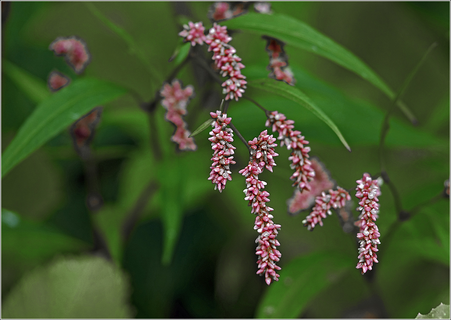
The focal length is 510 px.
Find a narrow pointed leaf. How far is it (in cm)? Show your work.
Pixel: (312, 45)
Edge pixels: (247, 14), (415, 118)
Size in pixels = √((415 − 247)² + (118 − 14)²) = 198 px
Physical size ≈ 6.9 cm
Depth = focal length × physical size ÷ size in pixels = 510 × 6.9 ÷ 198 = 17.8 cm
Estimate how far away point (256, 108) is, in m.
0.225
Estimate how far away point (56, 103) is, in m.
0.190
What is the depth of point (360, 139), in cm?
20.9
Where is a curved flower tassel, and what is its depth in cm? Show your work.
Pixel: (368, 222)
Edge pixels: (366, 271), (368, 174)
Size in pixels = √((368 − 366)² + (271 − 174)²) = 97 px
Physical size ≈ 2.9 cm
Depth = focal length × physical size ÷ size in pixels = 510 × 2.9 ÷ 97 = 15.2 cm
